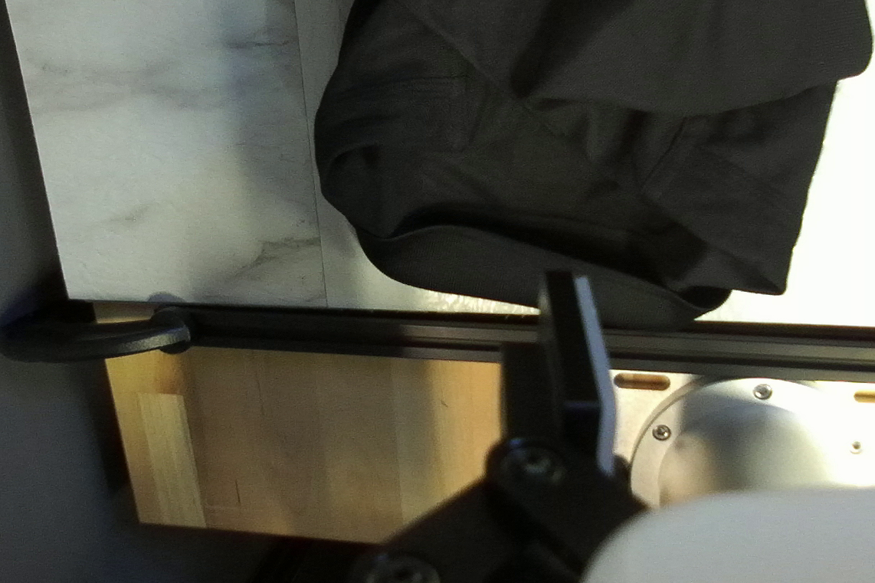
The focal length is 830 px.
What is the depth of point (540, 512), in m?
0.09
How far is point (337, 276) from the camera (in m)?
0.45
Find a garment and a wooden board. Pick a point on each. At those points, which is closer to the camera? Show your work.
Garment: pixel (607, 29), depth ≈ 33.3 cm
Wooden board: pixel (286, 443), depth ≈ 50.6 cm
Comparison: 33.3 < 50.6
Closer to the camera: garment
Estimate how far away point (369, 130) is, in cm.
34.5
